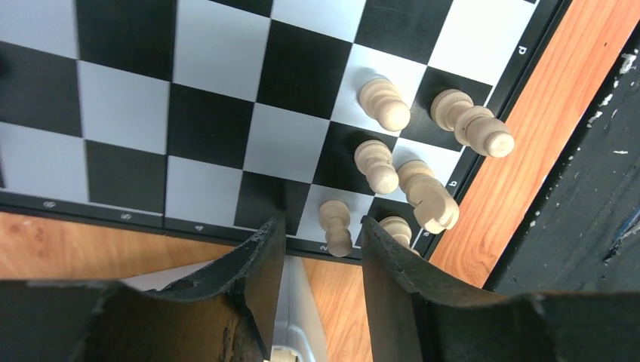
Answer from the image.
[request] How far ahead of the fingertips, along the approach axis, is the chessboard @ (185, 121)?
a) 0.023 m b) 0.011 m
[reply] a) 0.023 m
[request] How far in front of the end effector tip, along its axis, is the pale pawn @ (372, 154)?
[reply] 0.015 m
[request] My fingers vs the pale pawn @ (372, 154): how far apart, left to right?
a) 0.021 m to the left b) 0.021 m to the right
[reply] b) 0.021 m to the right
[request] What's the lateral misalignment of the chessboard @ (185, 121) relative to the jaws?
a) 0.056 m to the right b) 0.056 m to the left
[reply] b) 0.056 m to the left
